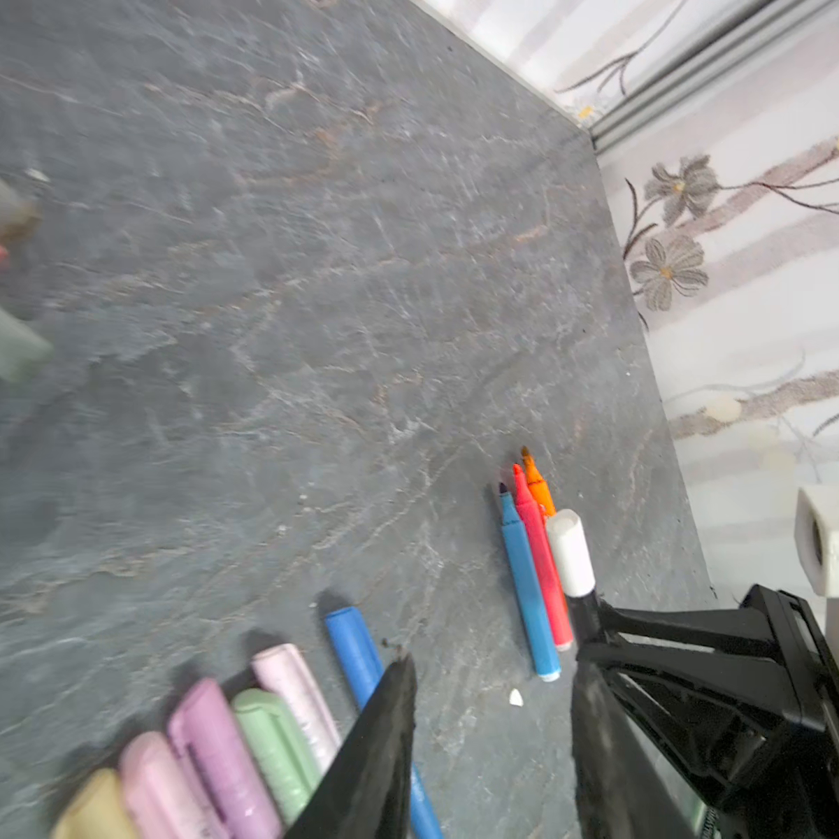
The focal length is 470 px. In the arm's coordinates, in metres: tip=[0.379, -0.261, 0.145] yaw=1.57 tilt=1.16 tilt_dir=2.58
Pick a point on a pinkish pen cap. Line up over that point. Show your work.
Pinkish pen cap: at (207, 741)
Spot straight below the gripper: (217, 662)
Error right in the image ≈ -0.003 m
Error up in the image ≈ -0.021 m
Image right, in the arm's axes = (cos(yaw), sin(yaw)) = (cos(1.57), sin(1.57)) = (0.001, 1.000)
Image up, in the arm's axes = (-sin(yaw), cos(yaw)) = (-1.000, 0.001)
Move = error right × image right + error up × image up = -0.003 × (0.001, 1.000) + (-0.021) × (-1.000, 0.001) = (0.021, -0.003) m
Goal = tip + move = (0.379, -0.261) + (0.021, -0.003) = (0.400, -0.264) m
Distance to move = √(0.021² + (-0.003)²) = 0.021 m
Lined up to begin with (within 0.02 m)? 0.021 ≥ 0.02, so no
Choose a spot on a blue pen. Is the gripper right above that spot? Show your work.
Blue pen: at (514, 531)
Spot straight below the gripper: (217, 662)
Error right in the image ≈ 0.159 m
Error up in the image ≈ 0.066 m
Image right, in the arm's axes = (cos(yaw), sin(yaw)) = (cos(1.57), sin(1.57)) = (0.001, 1.000)
Image up, in the arm's axes = (-sin(yaw), cos(yaw)) = (-1.000, 0.001)
Move = error right × image right + error up × image up = 0.159 × (0.001, 1.000) + 0.066 × (-1.000, 0.001) = (-0.066, 0.159) m
Goal = tip + move = (0.379, -0.261) + (-0.066, 0.159) = (0.313, -0.102) m
Distance to move = √((-0.066)² + 0.159²) = 0.172 m
Lined up (within 0.02 m)? 0.172 ≥ 0.02, so no
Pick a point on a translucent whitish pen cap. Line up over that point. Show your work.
Translucent whitish pen cap: at (579, 575)
Spot straight below the gripper: (217, 662)
Error right in the image ≈ 0.100 m
Error up in the image ≈ 0.030 m
Image right, in the arm's axes = (cos(yaw), sin(yaw)) = (cos(1.57), sin(1.57)) = (0.001, 1.000)
Image up, in the arm's axes = (-sin(yaw), cos(yaw)) = (-1.000, 0.001)
Move = error right × image right + error up × image up = 0.100 × (0.001, 1.000) + 0.030 × (-1.000, 0.001) = (-0.030, 0.100) m
Goal = tip + move = (0.379, -0.261) + (-0.030, 0.100) = (0.349, -0.161) m
Distance to move = √((-0.030)² + 0.100²) = 0.104 m
Lined up to begin with (within 0.02 m)? 0.104 ≥ 0.02, so no
